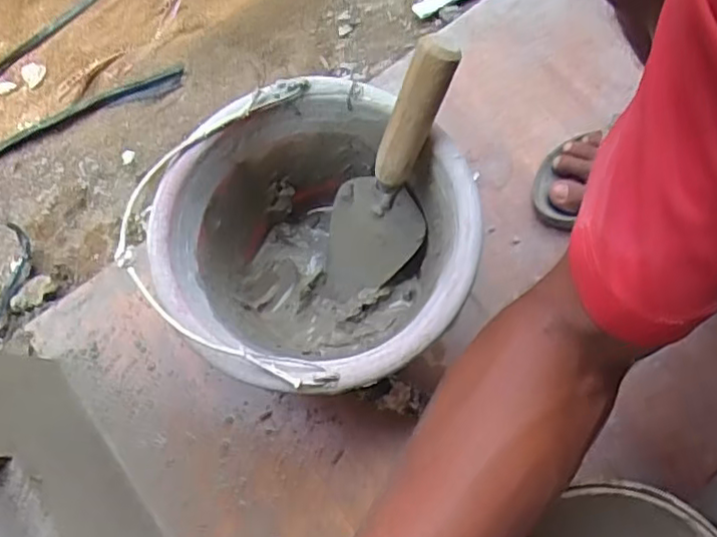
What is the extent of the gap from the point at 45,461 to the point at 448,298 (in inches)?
13.43

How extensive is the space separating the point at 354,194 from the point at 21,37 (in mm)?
454

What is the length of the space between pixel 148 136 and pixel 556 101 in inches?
17.24

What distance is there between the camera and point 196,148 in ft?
1.769

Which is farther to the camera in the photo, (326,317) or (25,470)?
(326,317)

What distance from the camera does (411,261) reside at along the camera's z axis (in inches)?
24.15

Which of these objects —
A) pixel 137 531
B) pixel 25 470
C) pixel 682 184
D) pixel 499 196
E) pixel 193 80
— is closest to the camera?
pixel 682 184

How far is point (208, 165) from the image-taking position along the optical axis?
0.550m

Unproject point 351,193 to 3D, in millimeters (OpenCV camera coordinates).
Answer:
(-6, -68, 602)

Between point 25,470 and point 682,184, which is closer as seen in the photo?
point 682,184

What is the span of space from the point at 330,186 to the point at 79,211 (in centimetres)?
28.5

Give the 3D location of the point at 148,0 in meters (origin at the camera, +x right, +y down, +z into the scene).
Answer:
(-0.249, -0.319, 0.803)

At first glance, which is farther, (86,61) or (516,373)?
(86,61)

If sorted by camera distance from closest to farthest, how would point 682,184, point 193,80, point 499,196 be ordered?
point 682,184 → point 499,196 → point 193,80

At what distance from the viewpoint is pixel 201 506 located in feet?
2.014

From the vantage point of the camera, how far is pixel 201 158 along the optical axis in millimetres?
540

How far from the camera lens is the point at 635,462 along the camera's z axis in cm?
57.1

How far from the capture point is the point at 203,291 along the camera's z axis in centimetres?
54.0

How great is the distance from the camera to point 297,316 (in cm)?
63.4

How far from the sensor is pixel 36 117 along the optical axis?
2.476ft

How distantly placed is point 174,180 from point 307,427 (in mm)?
255

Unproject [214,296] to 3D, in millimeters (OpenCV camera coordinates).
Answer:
(-121, 23, 565)

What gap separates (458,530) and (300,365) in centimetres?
21.4
